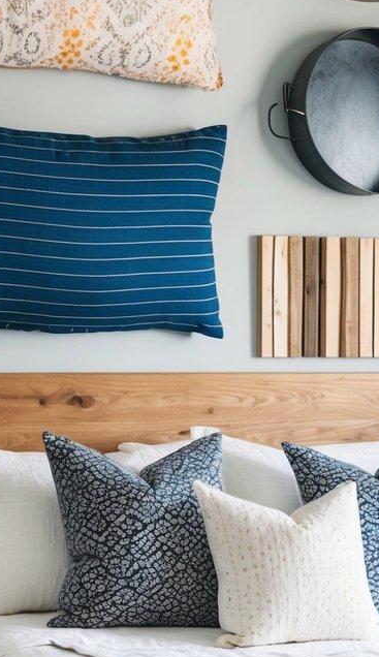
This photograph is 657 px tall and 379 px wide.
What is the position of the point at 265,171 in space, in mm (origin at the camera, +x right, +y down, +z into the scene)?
(208, -426, 3613)

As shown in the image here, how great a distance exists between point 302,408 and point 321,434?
0.30 feet

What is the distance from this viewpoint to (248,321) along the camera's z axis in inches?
141

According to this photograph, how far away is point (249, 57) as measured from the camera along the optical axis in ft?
11.8

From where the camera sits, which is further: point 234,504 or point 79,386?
point 79,386

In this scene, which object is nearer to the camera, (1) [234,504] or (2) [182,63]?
(1) [234,504]

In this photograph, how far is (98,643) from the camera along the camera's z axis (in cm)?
264

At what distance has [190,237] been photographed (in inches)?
134

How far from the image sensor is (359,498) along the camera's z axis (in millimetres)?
3073

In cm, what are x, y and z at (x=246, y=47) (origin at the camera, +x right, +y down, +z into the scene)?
(15, -76, 359)

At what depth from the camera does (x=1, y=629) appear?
2.79 m

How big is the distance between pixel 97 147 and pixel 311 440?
0.98 meters

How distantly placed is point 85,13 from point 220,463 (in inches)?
45.3

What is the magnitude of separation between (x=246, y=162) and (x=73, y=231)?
577 mm

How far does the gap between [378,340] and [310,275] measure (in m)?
0.28

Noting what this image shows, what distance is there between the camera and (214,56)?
3.47 metres

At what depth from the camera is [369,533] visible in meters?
3.02

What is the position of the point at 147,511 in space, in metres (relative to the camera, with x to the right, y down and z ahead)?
(-0.09, 0.39, 2.89)

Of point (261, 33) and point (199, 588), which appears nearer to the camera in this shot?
point (199, 588)

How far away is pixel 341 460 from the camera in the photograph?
133 inches

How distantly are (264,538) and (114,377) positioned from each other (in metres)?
0.77
